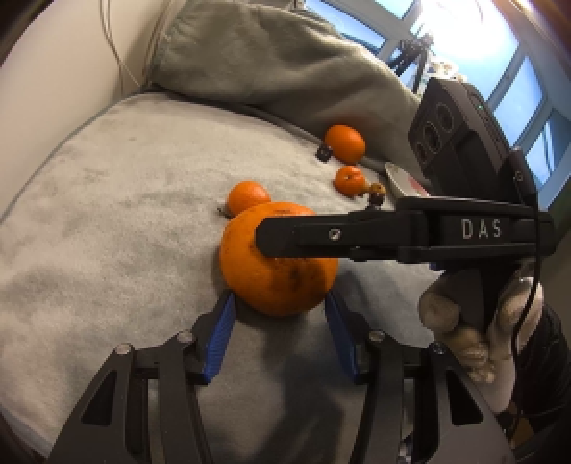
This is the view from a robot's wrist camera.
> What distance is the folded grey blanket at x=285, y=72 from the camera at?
The distance between the lens and the folded grey blanket at x=285, y=72 is 0.265 m.
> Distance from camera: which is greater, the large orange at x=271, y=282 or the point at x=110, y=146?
Between the large orange at x=271, y=282 and the point at x=110, y=146, the object deeper in the scene is the point at x=110, y=146.
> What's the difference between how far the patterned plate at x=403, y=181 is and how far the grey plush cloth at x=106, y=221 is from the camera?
The additional distance from the camera to the patterned plate at x=403, y=181, beyond the grey plush cloth at x=106, y=221, is 0.316 m.
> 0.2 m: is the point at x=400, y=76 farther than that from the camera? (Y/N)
Y.
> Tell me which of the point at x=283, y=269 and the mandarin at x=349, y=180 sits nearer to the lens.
Between the point at x=283, y=269 and the mandarin at x=349, y=180, the one closer to the camera is the point at x=283, y=269.
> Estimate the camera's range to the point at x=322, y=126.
Measured from the camera, the point at x=322, y=126 is 0.353 m away.
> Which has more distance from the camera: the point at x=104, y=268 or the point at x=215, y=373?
For the point at x=215, y=373 versus the point at x=104, y=268, the deeper object is the point at x=104, y=268.
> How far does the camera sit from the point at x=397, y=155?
The camera sees the point at x=397, y=155 at a depth of 0.403 m.
